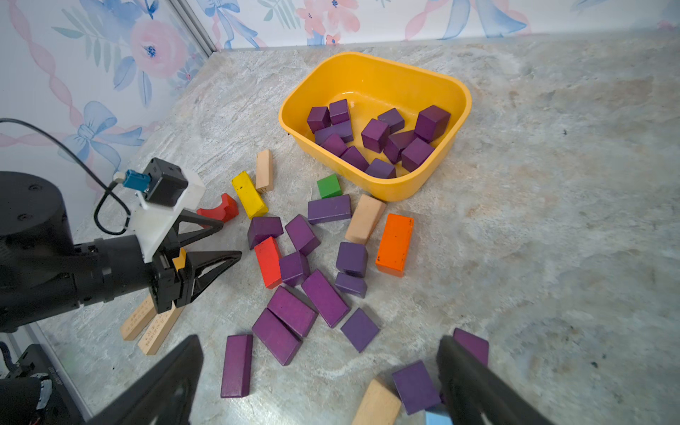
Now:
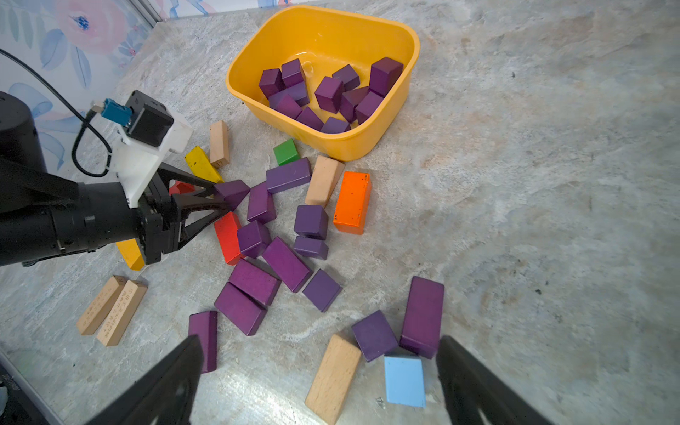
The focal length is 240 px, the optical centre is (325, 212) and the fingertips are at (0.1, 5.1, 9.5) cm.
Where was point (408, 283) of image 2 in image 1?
[450, 335]
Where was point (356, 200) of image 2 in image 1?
[400, 244]
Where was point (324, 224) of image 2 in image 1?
[364, 262]
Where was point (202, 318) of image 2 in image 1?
[240, 341]
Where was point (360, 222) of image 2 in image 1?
[403, 266]
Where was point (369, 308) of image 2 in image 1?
[407, 355]
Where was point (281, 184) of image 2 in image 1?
[322, 217]
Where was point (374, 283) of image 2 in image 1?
[413, 329]
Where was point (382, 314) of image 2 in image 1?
[423, 364]
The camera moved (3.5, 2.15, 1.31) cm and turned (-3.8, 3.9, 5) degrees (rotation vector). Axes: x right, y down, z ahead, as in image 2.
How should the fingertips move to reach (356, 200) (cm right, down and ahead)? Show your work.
Same point in image 1: (400, 244)
Lens distortion: small
With the camera's turn undone = (400, 244) rotated by (3.8, -3.9, -5) degrees = (384, 222)
Disparity in x = 384 - 356 = 28 px
Pixels from centre = 384 - 325 = 59 px
Depth = (focal length * move right - pixels from centre * move ahead) / disparity = (240 * 3.5 - 59 * 1.31) / 28 = (840 - 77.29) / 28 = 762.71 / 28 = 27.2 cm
Right of the camera ~ 3.6 cm
Down from the camera ~ -1.2 cm
From the fingertips = (right, down, depth) - fingertips = (3.6, -1.2, 27.2) - (0.1, 5.1, 9.5) = (3.5, -6.3, 17.7) cm
Between the fingers? no
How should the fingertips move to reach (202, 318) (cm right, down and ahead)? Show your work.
Same point in image 1: (240, 341)
Lens distortion: small
With the camera's turn undone = (240, 341) rotated by (3.8, -3.9, -5) degrees = (235, 332)
Disparity in x = 235 - 202 = 33 px
Pixels from centre = 235 - 325 = -90 px
Depth = (focal length * move right - pixels from centre * move ahead) / disparity = (240 * 3.5 - (-90) * 1.31) / 33 = (840 - (-117.9)) / 33 = 957.9 / 33 = 29.0 cm
Right of the camera ~ -14.8 cm
Down from the camera ~ 12.0 cm
From the fingertips = (right, down, depth) - fingertips = (-14.8, 12.0, 29.0) - (0.1, 5.1, 9.5) = (-14.9, 6.9, 19.5) cm
Between the fingers? no
